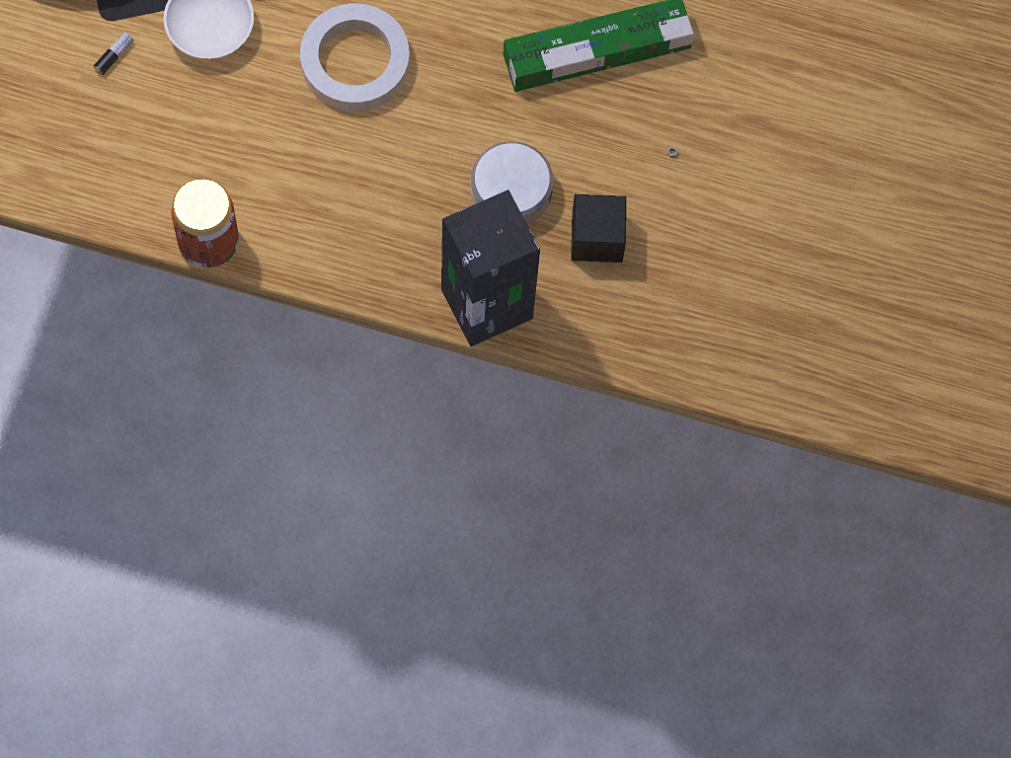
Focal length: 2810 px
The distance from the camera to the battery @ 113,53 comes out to 294 cm.
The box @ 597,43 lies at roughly 293 cm from the camera.
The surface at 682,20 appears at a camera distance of 295 cm.
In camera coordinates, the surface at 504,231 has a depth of 269 cm.
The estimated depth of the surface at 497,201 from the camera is 270 cm.
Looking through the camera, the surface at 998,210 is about 293 cm away.
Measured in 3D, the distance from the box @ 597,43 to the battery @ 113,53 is 51 cm.
